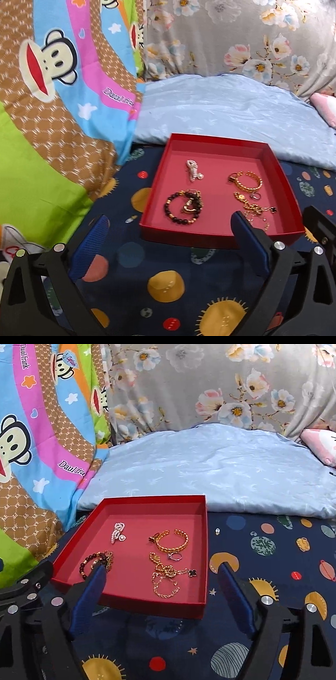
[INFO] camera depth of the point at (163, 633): 0.176 metres
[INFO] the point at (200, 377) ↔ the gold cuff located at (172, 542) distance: 0.970 metres
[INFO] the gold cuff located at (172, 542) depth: 0.319 metres
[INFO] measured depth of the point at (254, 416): 0.849 metres
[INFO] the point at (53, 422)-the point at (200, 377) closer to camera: The point at (53, 422)
